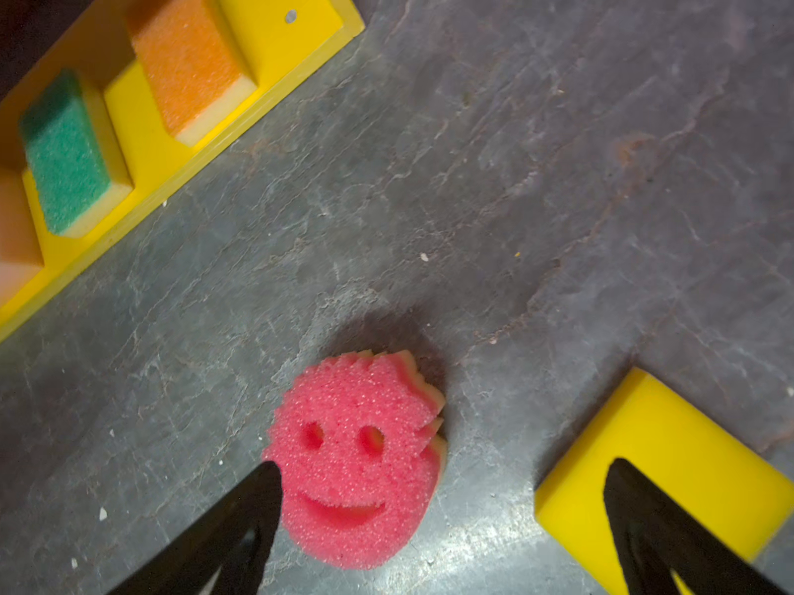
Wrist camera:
[request] If the round red smiley sponge located at x=357, y=449 and the orange sponge located at x=181, y=38 were packed into a tray keeping their left-to-right order from the photo, which end would the orange sponge located at x=181, y=38 go in, right or left?
[reply] left
[request] Trimming the image from the bottom edge upward, which of the orange sponge located at x=181, y=38 or the round red smiley sponge located at x=357, y=449 stays visible longer?
[reply] the orange sponge
[request] If the orange sponge located at x=181, y=38 slid steadily rightward across the picture while the round red smiley sponge located at x=357, y=449 stayed put, would their side-to-side gap shrink at first?
[reply] yes
